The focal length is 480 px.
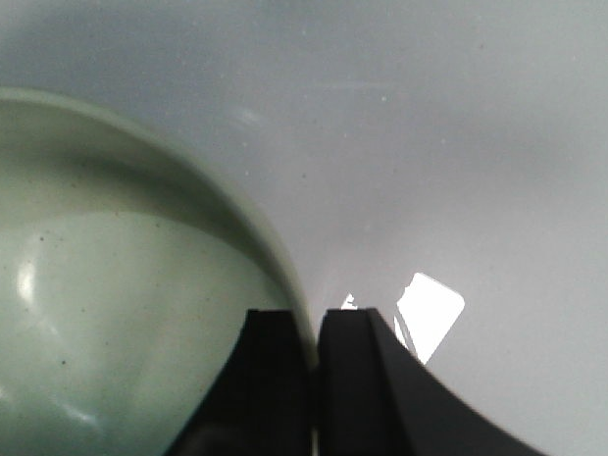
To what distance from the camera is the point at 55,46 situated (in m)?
0.154

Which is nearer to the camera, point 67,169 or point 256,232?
point 67,169

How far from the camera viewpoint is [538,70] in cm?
14.3

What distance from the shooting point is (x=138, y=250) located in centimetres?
15.4

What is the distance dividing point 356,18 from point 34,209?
0.114m

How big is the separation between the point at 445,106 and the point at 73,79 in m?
0.119

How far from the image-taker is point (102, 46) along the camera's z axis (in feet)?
0.502

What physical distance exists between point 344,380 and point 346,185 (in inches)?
3.15

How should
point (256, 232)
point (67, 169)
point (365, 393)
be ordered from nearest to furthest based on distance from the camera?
point (365, 393) < point (67, 169) < point (256, 232)

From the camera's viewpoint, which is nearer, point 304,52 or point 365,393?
point 365,393

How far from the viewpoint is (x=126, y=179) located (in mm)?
148

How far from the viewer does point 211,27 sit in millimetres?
149

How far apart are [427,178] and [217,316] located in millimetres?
80

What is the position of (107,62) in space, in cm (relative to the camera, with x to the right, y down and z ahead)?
(-6.3, -5.3, 15.4)

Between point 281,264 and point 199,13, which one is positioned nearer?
point 199,13

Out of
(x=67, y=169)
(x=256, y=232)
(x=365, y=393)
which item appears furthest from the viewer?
(x=256, y=232)

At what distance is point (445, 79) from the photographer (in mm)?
146

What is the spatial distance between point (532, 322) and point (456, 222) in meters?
0.042

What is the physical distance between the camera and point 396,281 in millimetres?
162

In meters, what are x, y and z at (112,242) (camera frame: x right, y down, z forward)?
(-0.061, 0.005, 0.153)

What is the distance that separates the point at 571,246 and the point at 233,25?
0.126 meters

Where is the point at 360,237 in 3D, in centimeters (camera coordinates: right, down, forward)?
(1.9, 0.3, 15.9)

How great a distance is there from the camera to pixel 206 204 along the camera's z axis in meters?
0.155
